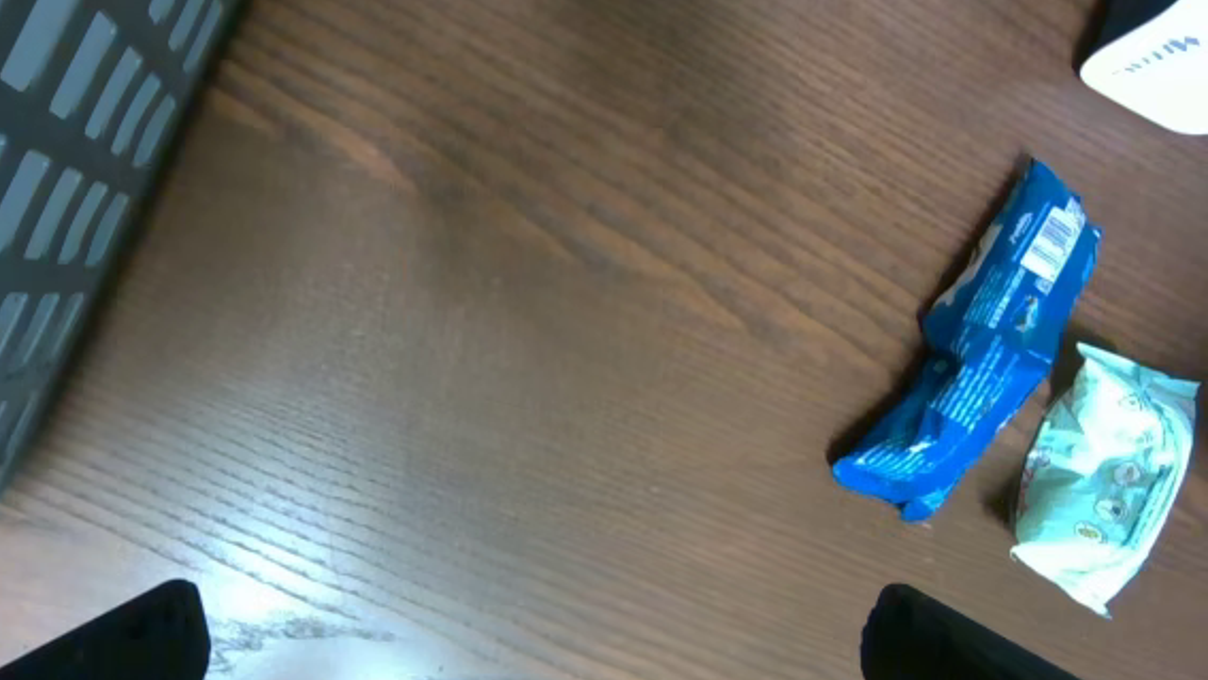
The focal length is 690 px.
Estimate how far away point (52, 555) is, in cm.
27.3
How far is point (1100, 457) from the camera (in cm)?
32.7
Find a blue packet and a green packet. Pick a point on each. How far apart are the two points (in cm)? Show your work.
Blue packet: pixel (998, 318), depth ≈ 30.0 cm
Green packet: pixel (1106, 463), depth ≈ 32.6 cm
Gap in the image plane ≈ 9.7 cm
Depth gap = 32.6 − 30.0 = 2.6 cm
Distance = √(gap in the image plane² + depth gap²) = √(9.7² + 2.6²) = 10.0 cm
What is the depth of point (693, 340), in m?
0.316
